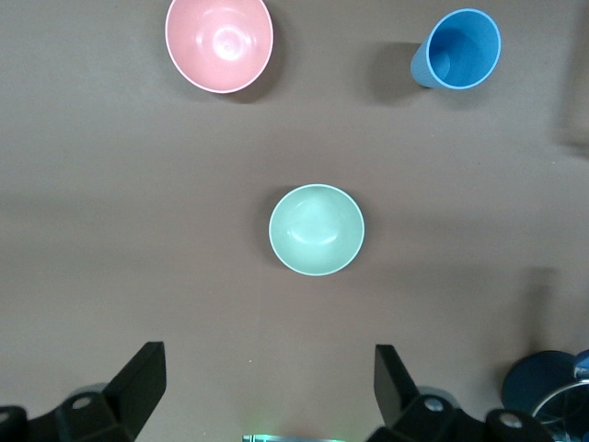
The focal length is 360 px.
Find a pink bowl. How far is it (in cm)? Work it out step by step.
Position in the image: (219, 40)
Endpoints: (167, 46), (271, 46)
Size in pixels = 271 - 167 = 104 px
Actual size ≈ 13.1 cm
Depth = focal length * actual size / size in pixels = 360 * 13.1 / 104 = 45.3 cm
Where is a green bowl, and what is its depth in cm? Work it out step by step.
Position in the image: (316, 230)
Endpoints: (269, 230), (363, 230)
Size in pixels = 363 - 269 = 94 px
Actual size ≈ 14.0 cm
Depth = focal length * actual size / size in pixels = 360 * 14.0 / 94 = 53.6 cm
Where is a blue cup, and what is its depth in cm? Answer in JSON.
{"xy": [456, 57], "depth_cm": 47.4}
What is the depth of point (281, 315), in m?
0.59
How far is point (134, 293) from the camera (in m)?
0.59
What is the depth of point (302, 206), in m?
0.54
